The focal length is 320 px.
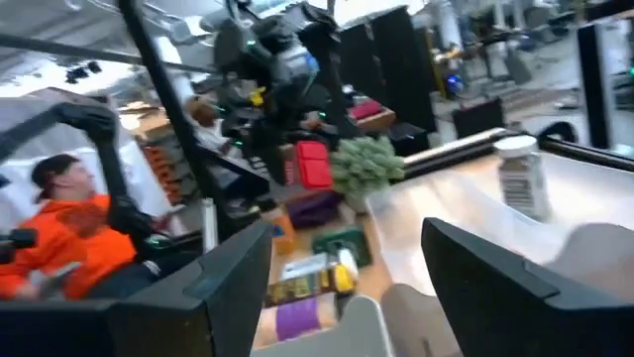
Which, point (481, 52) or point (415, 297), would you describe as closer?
point (415, 297)

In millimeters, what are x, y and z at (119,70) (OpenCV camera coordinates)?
(-2054, -1129, 3363)

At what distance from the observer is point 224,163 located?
905mm

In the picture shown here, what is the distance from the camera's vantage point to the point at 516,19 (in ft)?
12.155

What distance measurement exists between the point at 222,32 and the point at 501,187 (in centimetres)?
44.4

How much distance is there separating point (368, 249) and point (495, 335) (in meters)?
0.419

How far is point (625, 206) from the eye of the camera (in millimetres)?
394

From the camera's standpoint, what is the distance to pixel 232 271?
0.068 m

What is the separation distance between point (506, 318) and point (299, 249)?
583 millimetres

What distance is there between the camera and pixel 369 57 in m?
3.239

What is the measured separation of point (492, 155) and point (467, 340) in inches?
30.17

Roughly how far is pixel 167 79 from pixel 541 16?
445.1 cm

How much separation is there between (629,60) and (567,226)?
11.868 ft

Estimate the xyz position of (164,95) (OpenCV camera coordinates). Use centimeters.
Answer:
(-36.2, -20.0, 77.7)

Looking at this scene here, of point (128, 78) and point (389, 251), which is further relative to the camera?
point (128, 78)

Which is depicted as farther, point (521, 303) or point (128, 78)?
point (128, 78)

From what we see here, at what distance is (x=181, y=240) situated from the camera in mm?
981

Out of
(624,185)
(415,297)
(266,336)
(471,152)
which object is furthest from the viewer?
(471,152)

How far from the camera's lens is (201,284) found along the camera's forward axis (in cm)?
6.3

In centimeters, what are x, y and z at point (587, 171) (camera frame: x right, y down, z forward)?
(40.7, -1.1, 47.4)

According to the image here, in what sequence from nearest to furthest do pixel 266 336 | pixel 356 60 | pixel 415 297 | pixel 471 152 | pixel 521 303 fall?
1. pixel 521 303
2. pixel 415 297
3. pixel 266 336
4. pixel 471 152
5. pixel 356 60

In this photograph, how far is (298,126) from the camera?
481 mm

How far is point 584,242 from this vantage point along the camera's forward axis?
0.871ft
